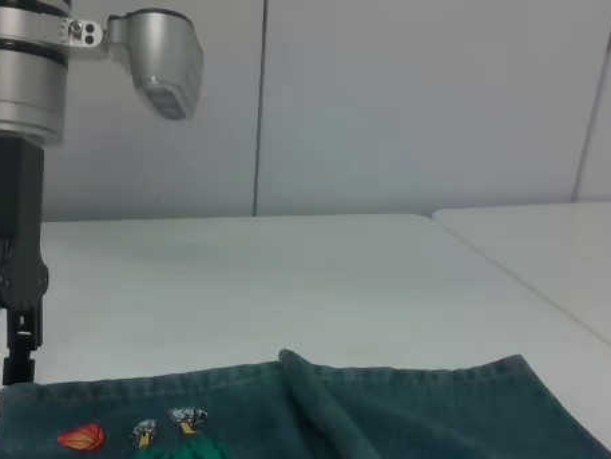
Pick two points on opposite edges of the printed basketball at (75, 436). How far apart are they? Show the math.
Actual span ≈ 2.7 cm
Opposite edges: (58, 436), (104, 436)
Span in pixels = 104 − 58 = 46 px
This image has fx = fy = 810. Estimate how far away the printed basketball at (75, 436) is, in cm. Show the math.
Depth = focal length × actual span ÷ span in pixels = 810 × 2.7 ÷ 46 = 47.5 cm
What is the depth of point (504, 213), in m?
0.897
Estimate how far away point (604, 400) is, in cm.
54.9
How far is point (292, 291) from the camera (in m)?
0.685
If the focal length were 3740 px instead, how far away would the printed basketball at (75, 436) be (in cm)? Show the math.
Depth = focal length × actual span ÷ span in pixels = 3740 × 2.7 ÷ 46 = 219.5 cm
